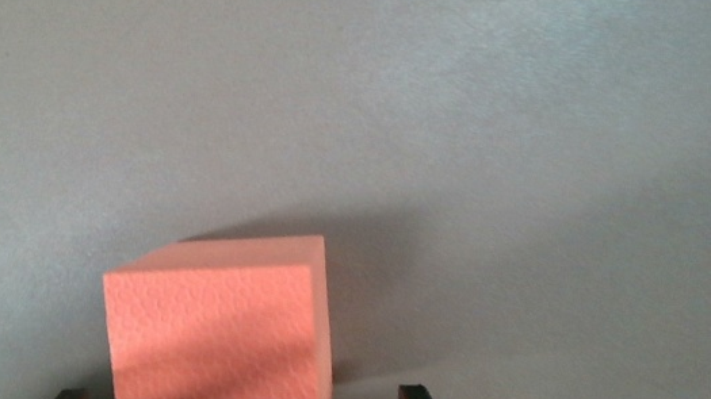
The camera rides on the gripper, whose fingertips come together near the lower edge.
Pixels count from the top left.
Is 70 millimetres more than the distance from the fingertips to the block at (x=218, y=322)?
Yes.
